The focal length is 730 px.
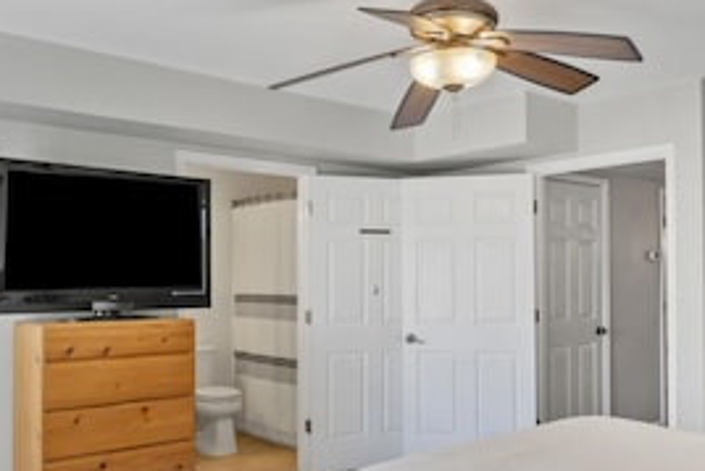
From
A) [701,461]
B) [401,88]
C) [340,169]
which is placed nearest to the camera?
[701,461]

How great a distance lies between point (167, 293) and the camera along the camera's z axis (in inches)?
154

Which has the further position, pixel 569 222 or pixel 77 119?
pixel 569 222

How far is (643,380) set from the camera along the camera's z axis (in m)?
5.65

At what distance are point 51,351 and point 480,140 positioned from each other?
269 cm

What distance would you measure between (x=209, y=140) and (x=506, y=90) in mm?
1710

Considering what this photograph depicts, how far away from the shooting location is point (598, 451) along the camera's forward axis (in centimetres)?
215

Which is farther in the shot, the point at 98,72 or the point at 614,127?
the point at 614,127

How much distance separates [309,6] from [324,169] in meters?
2.04

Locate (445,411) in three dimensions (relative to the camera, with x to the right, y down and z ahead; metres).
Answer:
(0.61, 1.17, 4.72)

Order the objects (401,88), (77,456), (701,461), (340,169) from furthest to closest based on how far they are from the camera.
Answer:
(340,169)
(401,88)
(77,456)
(701,461)

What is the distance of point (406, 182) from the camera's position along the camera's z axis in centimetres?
494

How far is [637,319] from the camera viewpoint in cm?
564

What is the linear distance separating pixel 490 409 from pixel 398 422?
646 millimetres

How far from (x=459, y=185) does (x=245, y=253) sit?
80.6 inches

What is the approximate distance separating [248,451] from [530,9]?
375 cm

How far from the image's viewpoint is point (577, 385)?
5.01 metres

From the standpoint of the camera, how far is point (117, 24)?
3243 mm

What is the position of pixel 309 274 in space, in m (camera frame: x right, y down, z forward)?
(-0.27, 0.27, 4.69)

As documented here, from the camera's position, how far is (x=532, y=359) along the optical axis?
14.8 ft

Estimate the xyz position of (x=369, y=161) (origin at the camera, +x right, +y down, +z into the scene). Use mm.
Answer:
(116, -462, 4872)

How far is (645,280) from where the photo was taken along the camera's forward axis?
5745mm

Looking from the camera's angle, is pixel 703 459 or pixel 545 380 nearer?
pixel 703 459
